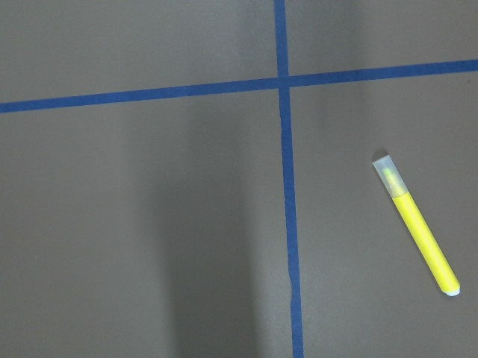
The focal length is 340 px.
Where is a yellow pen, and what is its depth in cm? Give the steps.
Position in the image: (390, 177)
Opposite edges: (380, 158), (455, 295)
Size in pixels = √((455 − 380)² + (295 − 158)²) = 156 px
Actual size ≈ 13.6 cm
Depth = focal length × actual size ÷ size in pixels = 340 × 13.6 ÷ 156 = 29.6 cm
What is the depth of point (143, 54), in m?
0.335
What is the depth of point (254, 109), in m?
0.324
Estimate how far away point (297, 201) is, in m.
0.324
